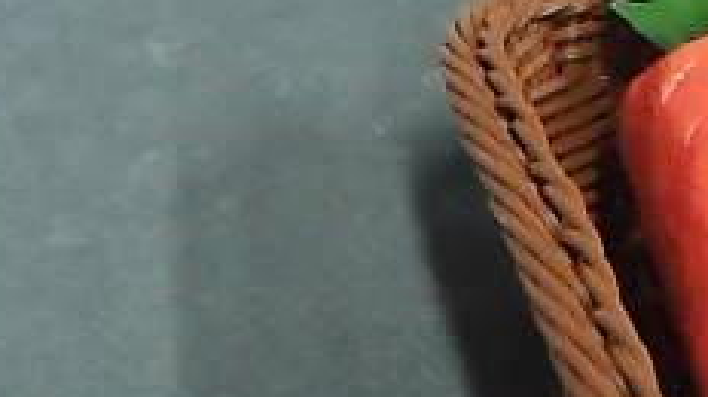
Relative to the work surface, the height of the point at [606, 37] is 5.7 centimeters.
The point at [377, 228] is 0.0 centimeters above the work surface.
